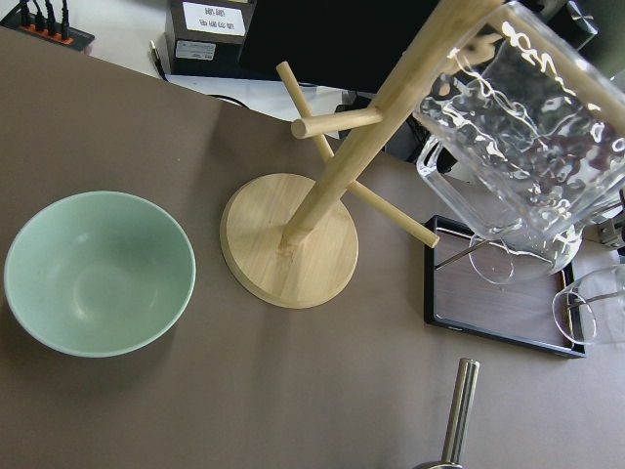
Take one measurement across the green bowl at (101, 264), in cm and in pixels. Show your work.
Physical size ≈ 13.1 cm
Edges: (99, 191), (99, 356)
Apparent size = 356 - 191 = 165 px
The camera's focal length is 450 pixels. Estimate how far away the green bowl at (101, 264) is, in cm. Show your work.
Distance from the camera = focal length · physical size / apparent size = 450 · 13.1 / 165 = 35.7 cm
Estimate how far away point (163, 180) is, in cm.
45.5
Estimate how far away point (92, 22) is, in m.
0.62
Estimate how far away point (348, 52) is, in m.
0.50
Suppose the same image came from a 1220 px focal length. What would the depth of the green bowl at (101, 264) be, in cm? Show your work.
Distance from the camera = focal length · physical size / apparent size = 1220 · 13.1 / 165 = 96.9 cm
